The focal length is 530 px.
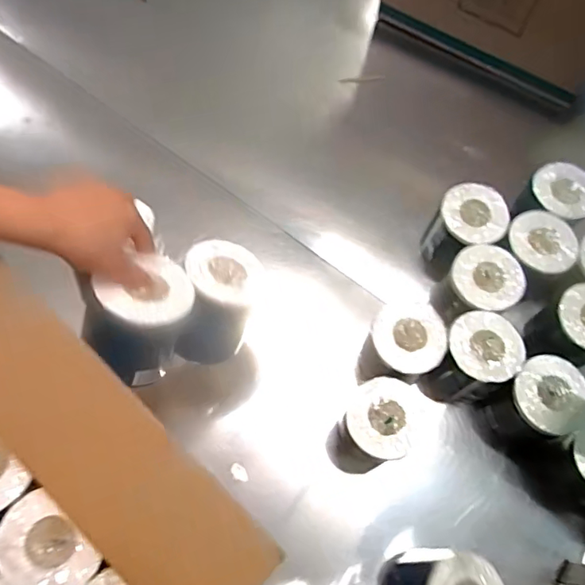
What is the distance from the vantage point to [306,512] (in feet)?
2.50

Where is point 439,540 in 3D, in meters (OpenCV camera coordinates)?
(0.198, 0.332, 0.711)

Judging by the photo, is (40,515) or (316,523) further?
(316,523)

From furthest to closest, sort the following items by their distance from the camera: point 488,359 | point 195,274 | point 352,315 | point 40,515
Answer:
1. point 352,315
2. point 488,359
3. point 195,274
4. point 40,515

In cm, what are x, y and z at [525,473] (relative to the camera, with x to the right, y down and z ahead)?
(31.0, 24.0, 70.4)

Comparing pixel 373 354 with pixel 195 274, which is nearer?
pixel 195 274

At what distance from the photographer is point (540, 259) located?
0.70 metres

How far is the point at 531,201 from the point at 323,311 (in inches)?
13.55

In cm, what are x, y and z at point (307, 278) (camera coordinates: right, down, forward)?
(2.4, -2.2, 82.5)

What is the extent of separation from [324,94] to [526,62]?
349 mm

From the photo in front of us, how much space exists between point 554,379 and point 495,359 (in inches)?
2.81

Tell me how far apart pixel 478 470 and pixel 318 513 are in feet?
0.76

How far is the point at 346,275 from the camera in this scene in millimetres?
812

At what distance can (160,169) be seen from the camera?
878mm

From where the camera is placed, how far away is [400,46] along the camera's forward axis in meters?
0.99

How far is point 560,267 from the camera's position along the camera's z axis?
69.4cm

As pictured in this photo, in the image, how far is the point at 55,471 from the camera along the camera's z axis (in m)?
0.41

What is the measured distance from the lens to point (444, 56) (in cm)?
96.6

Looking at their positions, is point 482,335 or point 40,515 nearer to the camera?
point 40,515

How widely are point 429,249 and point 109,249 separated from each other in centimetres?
48.8

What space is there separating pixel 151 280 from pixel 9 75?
67.6 centimetres

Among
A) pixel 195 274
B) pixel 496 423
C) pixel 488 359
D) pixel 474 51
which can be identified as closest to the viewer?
pixel 195 274

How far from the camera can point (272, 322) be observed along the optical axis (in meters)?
0.85
